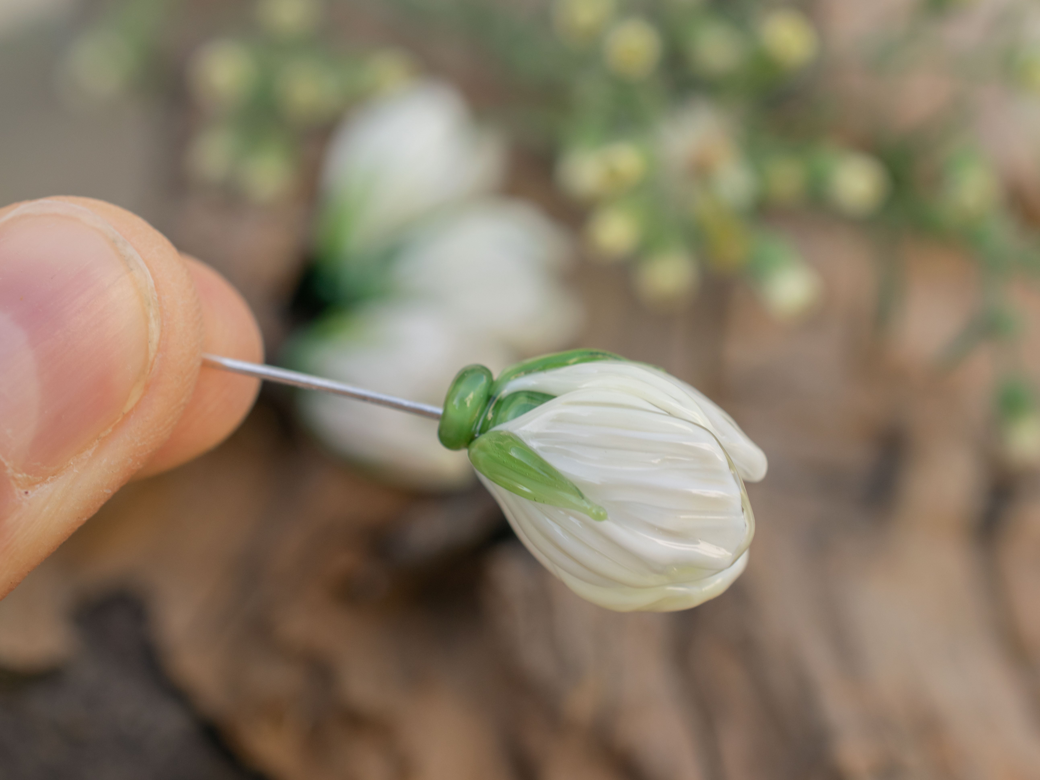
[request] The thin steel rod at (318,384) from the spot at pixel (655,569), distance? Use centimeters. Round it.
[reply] 2 centimeters
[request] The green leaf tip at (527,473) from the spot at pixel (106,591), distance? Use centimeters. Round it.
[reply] 5 centimeters
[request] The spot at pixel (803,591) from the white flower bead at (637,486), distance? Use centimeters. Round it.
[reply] 4 centimeters
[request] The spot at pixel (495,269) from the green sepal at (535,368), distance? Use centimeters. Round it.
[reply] 3 centimeters
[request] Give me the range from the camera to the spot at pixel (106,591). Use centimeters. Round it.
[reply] 8 centimeters
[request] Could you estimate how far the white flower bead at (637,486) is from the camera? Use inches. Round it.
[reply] 2 inches
